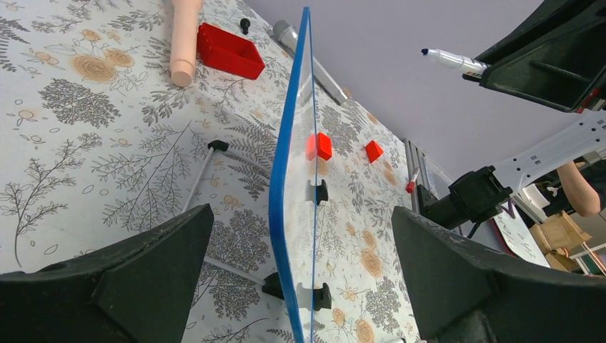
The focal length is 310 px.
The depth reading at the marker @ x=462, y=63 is 0.199 metres.
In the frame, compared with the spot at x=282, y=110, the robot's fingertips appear lower.
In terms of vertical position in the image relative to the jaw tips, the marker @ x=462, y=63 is further up.
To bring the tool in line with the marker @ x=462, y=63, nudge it right.
